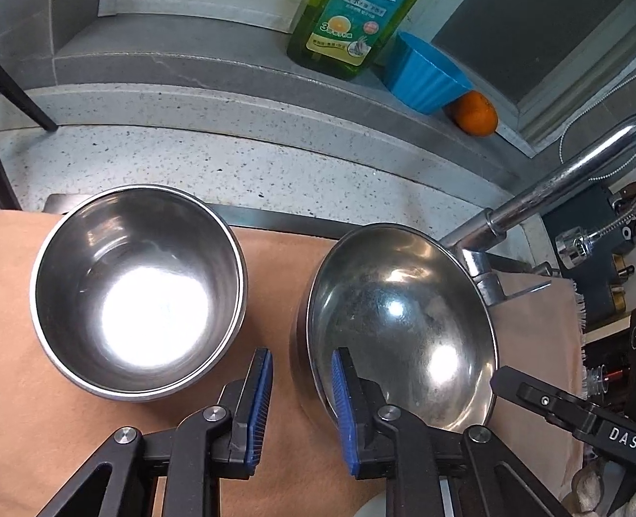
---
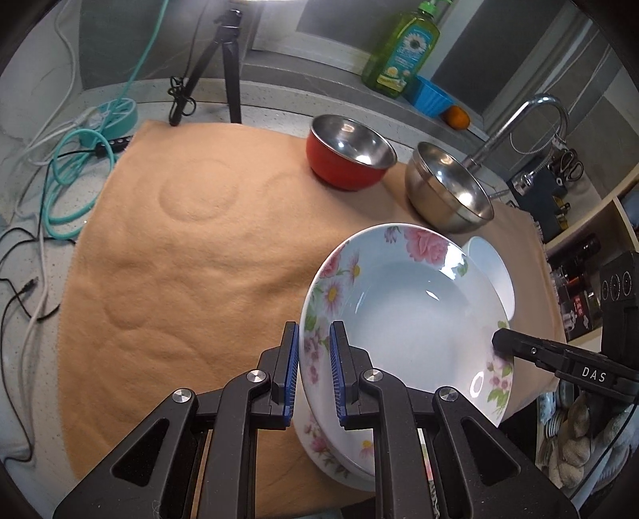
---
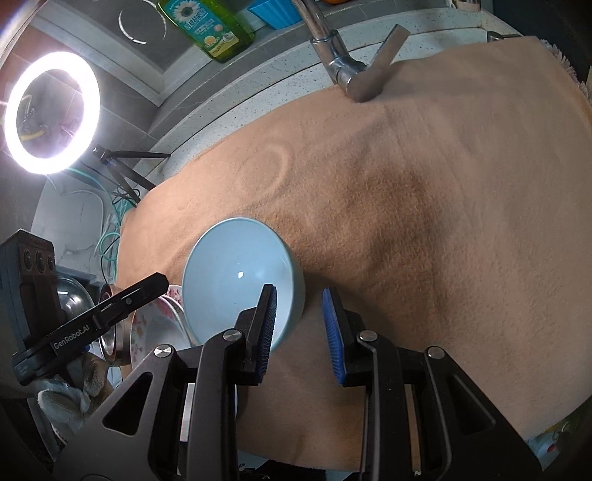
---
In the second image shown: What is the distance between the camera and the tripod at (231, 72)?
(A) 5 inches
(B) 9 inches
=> B
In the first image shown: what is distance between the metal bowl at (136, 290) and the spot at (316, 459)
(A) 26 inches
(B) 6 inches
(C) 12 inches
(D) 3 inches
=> B
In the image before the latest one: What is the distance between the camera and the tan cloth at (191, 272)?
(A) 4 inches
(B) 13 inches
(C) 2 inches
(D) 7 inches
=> D
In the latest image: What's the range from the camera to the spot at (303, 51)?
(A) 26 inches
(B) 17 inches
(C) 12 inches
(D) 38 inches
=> C
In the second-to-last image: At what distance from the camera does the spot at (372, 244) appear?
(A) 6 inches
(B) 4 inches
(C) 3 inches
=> A
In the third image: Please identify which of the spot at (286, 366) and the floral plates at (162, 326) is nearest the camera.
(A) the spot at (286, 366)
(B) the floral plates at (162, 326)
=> A
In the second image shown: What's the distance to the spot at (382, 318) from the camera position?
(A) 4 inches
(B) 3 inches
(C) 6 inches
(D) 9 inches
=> C
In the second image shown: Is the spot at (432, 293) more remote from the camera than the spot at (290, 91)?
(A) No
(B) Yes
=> A
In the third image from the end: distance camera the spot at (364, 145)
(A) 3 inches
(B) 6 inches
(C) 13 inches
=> C
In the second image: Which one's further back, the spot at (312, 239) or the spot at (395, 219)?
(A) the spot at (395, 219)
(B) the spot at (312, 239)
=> A
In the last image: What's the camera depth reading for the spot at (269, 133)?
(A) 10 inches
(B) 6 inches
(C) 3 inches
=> A
